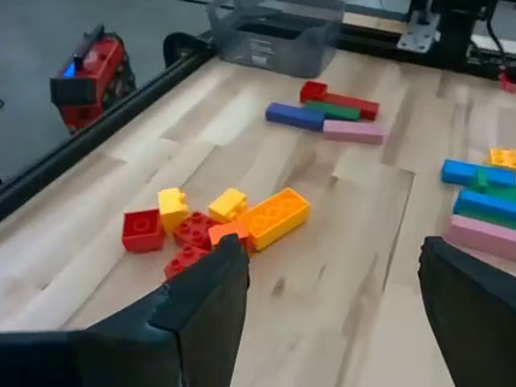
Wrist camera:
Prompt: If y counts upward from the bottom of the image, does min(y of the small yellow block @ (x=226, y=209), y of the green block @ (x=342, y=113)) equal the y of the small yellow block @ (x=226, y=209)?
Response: yes

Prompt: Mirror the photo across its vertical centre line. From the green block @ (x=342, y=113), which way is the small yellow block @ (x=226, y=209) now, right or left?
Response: right

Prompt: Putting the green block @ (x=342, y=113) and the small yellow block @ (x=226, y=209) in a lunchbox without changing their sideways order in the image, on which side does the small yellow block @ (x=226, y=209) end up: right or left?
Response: left

